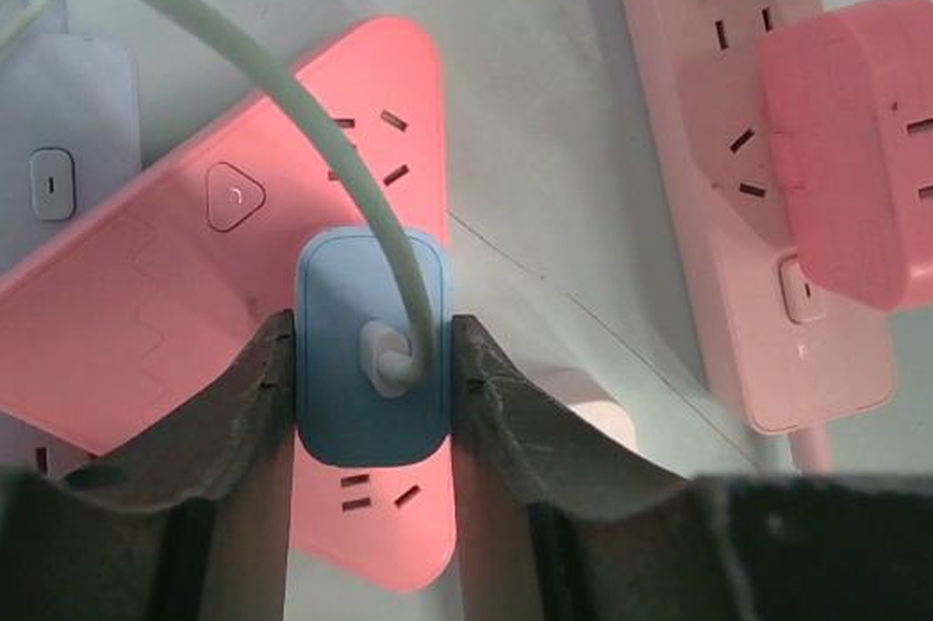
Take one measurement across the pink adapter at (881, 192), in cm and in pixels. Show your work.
Physical span ≈ 6.1 cm
Opposite edges: (849, 8), (902, 307)
Span in the image = √((902 - 849)² + (307 - 8)²) = 304 px
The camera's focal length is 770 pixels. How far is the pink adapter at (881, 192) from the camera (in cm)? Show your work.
Depth = focal length · physical span / span in the image = 770 · 6.1 / 304 = 15.5 cm
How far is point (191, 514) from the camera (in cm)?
5.5
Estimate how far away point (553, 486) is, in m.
0.070
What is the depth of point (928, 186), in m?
0.147
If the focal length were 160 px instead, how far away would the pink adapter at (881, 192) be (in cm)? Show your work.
Depth = focal length · physical span / span in the image = 160 · 6.1 / 304 = 3.2 cm
